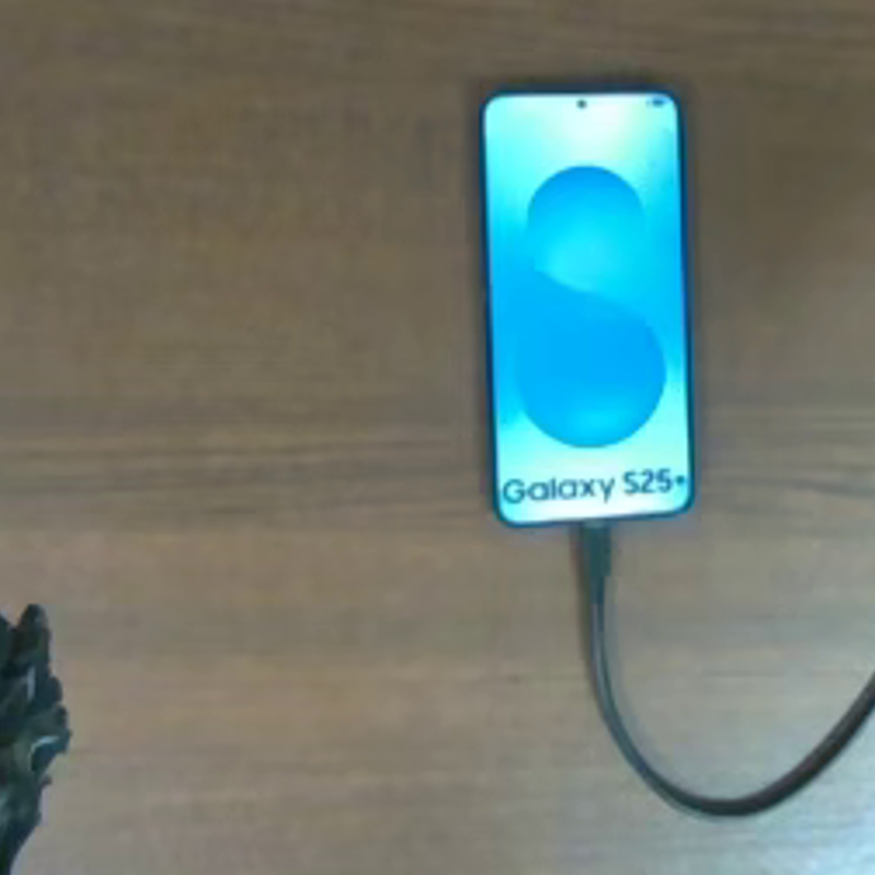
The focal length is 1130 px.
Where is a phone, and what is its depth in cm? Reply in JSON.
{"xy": [585, 230], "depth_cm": 41.5}
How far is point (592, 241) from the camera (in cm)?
41.5
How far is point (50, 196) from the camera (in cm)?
38.7
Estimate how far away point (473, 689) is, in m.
0.418
